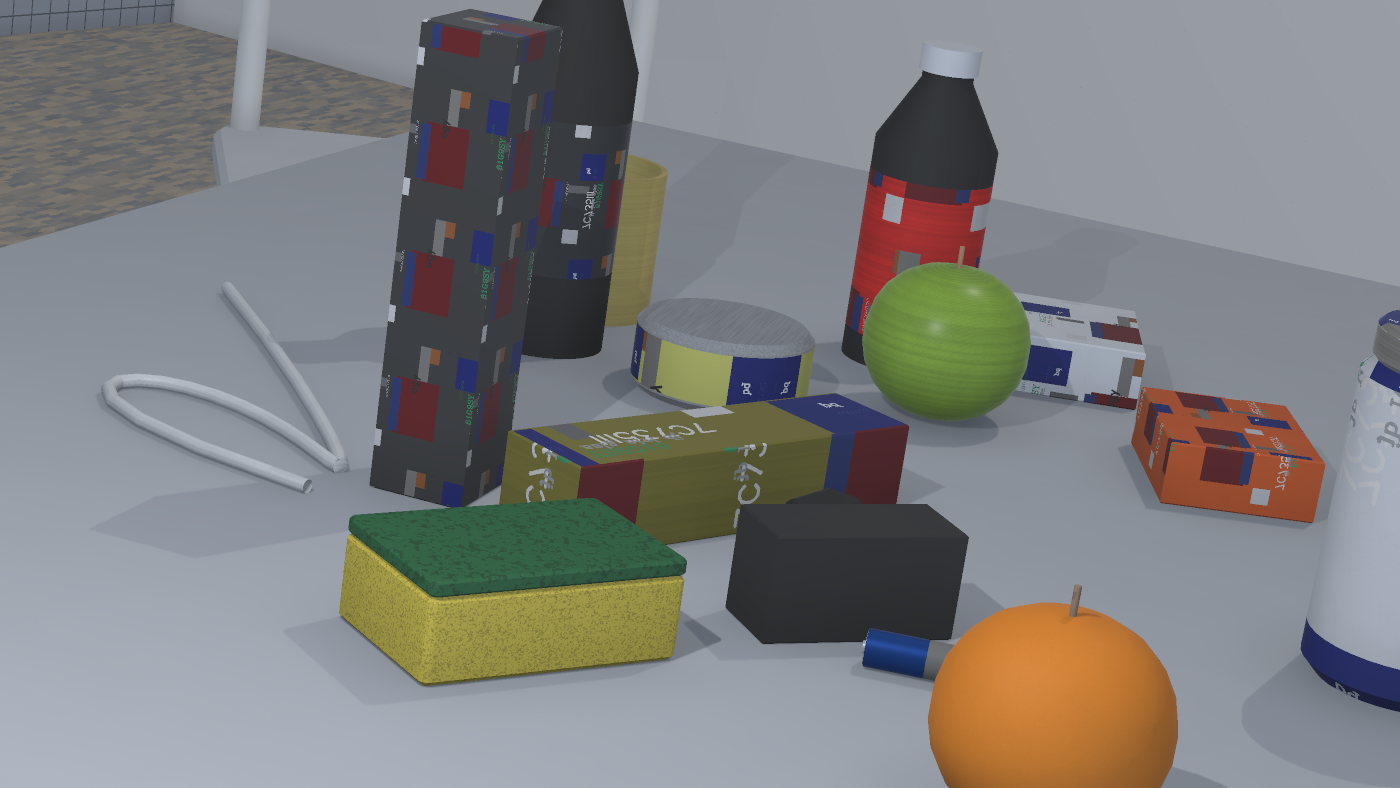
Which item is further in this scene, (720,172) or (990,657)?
(720,172)

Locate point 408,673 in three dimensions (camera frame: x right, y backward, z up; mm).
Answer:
(-100, -984, -96)

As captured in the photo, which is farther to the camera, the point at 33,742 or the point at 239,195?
the point at 239,195

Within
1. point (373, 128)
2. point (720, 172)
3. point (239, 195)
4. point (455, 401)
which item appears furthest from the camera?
point (373, 128)

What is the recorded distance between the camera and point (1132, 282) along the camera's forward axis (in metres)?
1.71

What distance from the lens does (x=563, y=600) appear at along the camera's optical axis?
0.99m

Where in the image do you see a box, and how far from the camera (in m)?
[464,254], 1.126 m

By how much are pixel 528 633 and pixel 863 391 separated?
44.3 centimetres

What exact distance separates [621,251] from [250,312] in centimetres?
19.3

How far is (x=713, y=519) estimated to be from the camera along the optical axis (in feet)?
3.80

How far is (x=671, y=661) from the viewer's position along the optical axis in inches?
40.50

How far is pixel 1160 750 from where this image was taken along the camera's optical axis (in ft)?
2.96

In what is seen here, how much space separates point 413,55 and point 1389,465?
453.5 centimetres

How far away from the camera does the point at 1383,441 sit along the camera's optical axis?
1063 mm

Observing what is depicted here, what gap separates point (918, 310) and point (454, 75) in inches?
12.24

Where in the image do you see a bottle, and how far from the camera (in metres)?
[924, 181], 1.415 metres

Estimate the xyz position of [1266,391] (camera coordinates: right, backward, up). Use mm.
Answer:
(298, -1510, 1)

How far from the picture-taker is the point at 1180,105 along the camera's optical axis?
15.158ft

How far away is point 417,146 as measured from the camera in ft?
3.68
